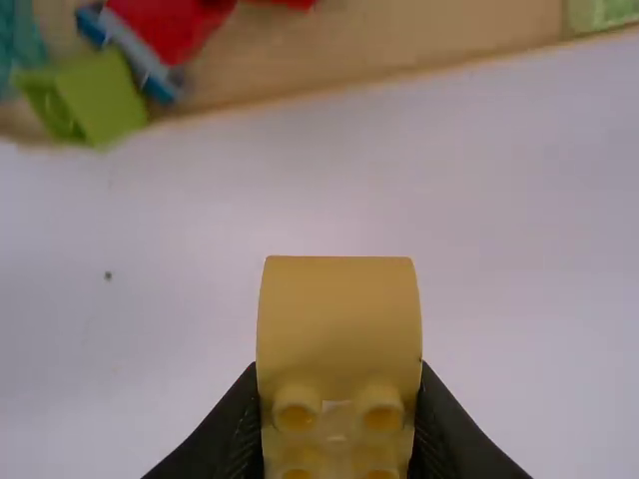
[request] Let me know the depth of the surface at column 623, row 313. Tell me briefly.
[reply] It's roughly 0.263 m from the lens.
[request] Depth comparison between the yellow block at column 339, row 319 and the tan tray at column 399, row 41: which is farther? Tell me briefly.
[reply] The tan tray, by depth.
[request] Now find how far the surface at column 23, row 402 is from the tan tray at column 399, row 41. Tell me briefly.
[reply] I'd say 0.296 m.
